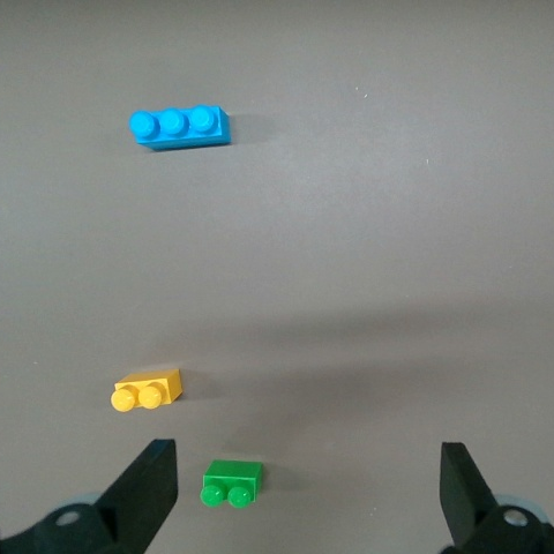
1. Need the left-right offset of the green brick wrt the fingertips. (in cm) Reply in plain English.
Just about 12.0 cm to the left.
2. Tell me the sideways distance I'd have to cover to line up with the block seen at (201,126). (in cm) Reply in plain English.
Around 13.4 cm to the left.
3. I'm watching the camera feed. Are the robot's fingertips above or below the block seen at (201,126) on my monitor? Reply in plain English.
In the photo, the robot's fingertips are below the block seen at (201,126).
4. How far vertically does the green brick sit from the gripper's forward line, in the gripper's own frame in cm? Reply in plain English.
Jog 20.1 cm down.
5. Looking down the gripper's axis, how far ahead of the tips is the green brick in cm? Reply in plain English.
Estimated 34.3 cm.
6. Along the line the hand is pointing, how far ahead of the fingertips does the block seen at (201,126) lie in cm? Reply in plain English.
Approximately 31.9 cm.
